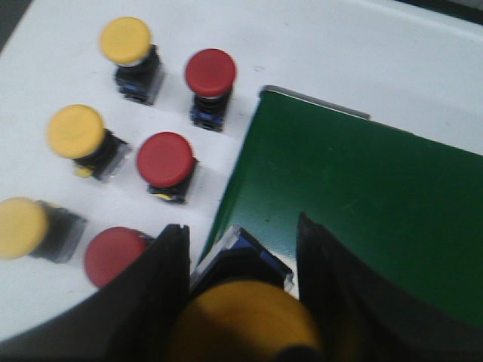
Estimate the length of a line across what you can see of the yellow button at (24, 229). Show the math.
Real span ~ 3.6 cm
Edges: (24, 197), (24, 255)
Span in the image = 255 - 197 = 58 px
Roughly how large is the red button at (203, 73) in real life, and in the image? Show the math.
Real span ~ 3.5 cm
Edges: (186, 73), (235, 73)
Span in the image = 235 - 186 = 49 px
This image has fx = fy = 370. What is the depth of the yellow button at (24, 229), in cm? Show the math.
Depth = focal length * real span / span in the image = 370 * 3.6 / 58 = 23.0 cm
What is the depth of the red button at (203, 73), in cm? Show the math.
Depth = focal length * real span / span in the image = 370 * 3.5 / 49 = 26.4 cm
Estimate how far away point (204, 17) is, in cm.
36.2
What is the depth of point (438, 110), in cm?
34.1
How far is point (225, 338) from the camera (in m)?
0.09
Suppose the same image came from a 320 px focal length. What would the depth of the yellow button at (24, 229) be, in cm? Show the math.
Depth = focal length * real span / span in the image = 320 * 3.6 / 58 = 19.9 cm
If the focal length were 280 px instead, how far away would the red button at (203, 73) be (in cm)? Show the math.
Depth = focal length * real span / span in the image = 280 * 3.5 / 49 = 20.0 cm
